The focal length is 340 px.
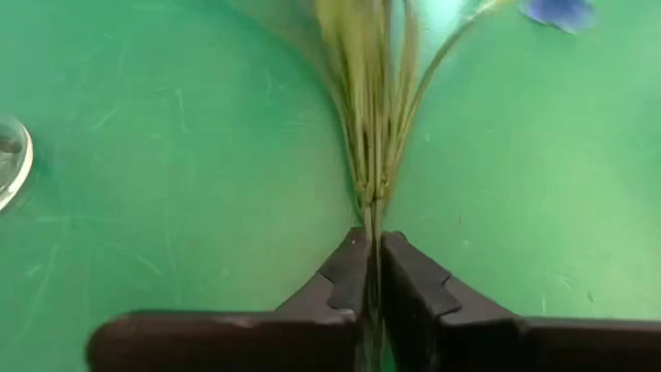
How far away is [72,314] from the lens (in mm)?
90

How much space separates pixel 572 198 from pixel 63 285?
0.16m

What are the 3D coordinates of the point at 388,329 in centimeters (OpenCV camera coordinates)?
(1.2, 3.1, 7.3)

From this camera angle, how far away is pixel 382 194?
0.360 ft

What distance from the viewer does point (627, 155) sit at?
0.12 m

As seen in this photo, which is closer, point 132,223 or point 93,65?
point 132,223

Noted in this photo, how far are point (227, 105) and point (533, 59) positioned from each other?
0.429 ft

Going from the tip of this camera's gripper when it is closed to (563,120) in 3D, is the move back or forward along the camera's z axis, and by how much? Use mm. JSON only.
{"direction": "forward", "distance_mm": 20}

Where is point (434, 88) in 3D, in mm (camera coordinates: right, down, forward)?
(40, -40, 133)

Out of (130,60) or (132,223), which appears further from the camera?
(130,60)

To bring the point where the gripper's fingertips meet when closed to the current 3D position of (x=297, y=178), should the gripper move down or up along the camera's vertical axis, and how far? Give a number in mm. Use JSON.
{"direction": "up", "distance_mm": 23}

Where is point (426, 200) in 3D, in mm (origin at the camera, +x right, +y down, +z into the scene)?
(31, 4, 111)

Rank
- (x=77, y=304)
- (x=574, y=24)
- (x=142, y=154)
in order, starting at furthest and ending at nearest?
(x=574, y=24) > (x=142, y=154) > (x=77, y=304)

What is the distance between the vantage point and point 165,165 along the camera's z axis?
4.40 inches

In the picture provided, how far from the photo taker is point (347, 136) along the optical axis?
120mm

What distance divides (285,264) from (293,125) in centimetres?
5.1

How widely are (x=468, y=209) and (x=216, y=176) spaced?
8.4 centimetres

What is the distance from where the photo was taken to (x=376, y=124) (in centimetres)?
11.8

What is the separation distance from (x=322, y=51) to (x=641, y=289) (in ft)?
0.45

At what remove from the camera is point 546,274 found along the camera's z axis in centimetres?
10.2

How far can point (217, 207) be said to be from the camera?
106 millimetres

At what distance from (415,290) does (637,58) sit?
0.539 ft

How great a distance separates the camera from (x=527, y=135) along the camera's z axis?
0.411ft

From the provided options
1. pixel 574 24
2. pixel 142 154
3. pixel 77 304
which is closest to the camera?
pixel 77 304

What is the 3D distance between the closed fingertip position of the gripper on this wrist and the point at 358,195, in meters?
0.02

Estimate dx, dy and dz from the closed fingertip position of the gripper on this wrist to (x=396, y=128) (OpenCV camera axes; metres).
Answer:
(0.012, -0.041, 0.011)
